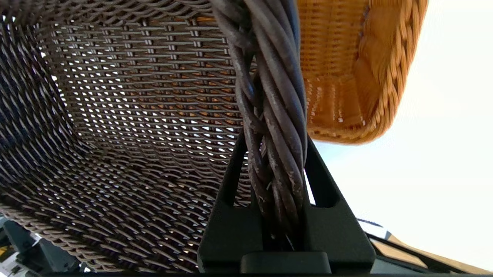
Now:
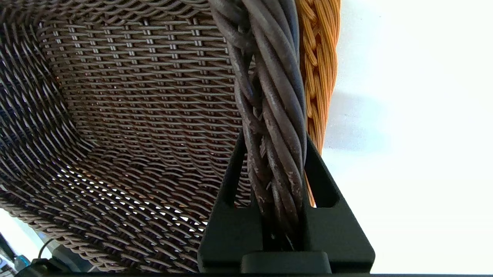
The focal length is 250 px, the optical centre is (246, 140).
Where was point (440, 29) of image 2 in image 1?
out of view
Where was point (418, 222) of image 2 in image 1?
[473, 143]
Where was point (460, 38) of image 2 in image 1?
out of view
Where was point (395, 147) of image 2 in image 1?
[454, 68]
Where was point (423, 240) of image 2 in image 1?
[478, 162]
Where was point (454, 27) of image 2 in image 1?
out of view
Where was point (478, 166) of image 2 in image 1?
out of view
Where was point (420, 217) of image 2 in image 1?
[476, 137]
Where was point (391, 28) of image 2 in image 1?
out of view
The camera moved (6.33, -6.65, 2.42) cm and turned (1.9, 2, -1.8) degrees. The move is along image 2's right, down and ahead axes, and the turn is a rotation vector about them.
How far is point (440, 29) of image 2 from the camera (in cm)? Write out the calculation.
Match in image 1: out of view, so can't triangulate
Depth by eye ≈ 18.9 cm
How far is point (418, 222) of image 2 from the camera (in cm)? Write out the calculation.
Match in image 1: (473, 143)
Lens distortion: small
With the camera's turn undone = (473, 143) rotated by (-1.9, -2, 1.8) degrees = (458, 158)
Disparity in y = 158 − 222 = -64 px
Pixels from centre = 158 − 140 = 18 px
Depth = (focal length × move down − pixels from centre × move ahead) ÷ disparity = (250 × (-6.65) − 18 × 2.42) ÷ (-64) = (-1662.5 − 43.56) ÷ (-64) = -1706.06 ÷ (-64) = 26.7 cm
